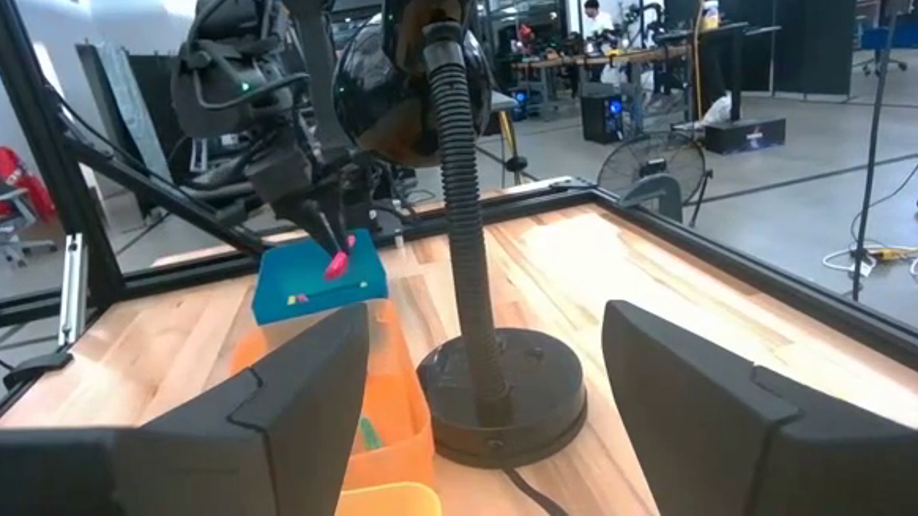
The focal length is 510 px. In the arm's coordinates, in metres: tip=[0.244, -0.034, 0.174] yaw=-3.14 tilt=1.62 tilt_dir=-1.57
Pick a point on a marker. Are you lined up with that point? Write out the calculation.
Marker: at (338, 261)
Spot straight below the gripper: below the picture
Error right in the picture ≈ -0.138 m
Error up in the picture ≈ 0.397 m
Picture right, in the arm's axes = (cos(yaw), sin(yaw)) = (cos(-3.14), sin(-3.14)) = (-1.000, -0.002)
Picture up, in the arm's axes = (-sin(yaw), cos(yaw)) = (0.002, -1.000)
Move = error right * picture right + error up * picture up = -0.138 * (-1.000, -0.002) + 0.397 * (0.002, -1.000) = (0.139, -0.397) m
New position = tip + move = (0.244, -0.034) + (0.139, -0.397) = (0.383, -0.431) m
Distance to move = sqrt(0.139^2 + (-0.397)^2) = 0.421 m
Lined up (within 0.02 m)? 0.421 >= 0.02, so no
